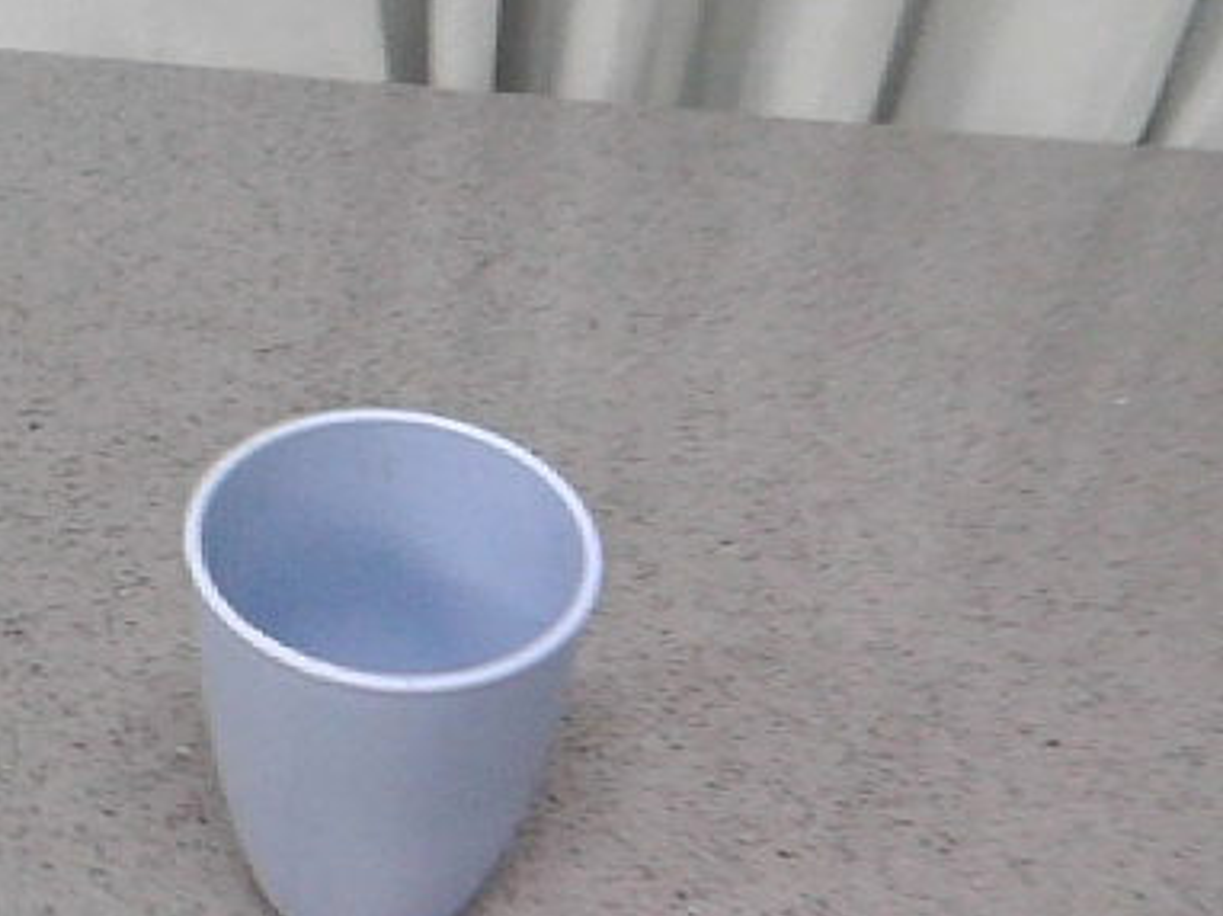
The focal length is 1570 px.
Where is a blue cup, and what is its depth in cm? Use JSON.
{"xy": [392, 565], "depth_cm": 34.9}
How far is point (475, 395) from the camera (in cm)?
50.5
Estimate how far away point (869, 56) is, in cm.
68.1
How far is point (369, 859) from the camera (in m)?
0.318
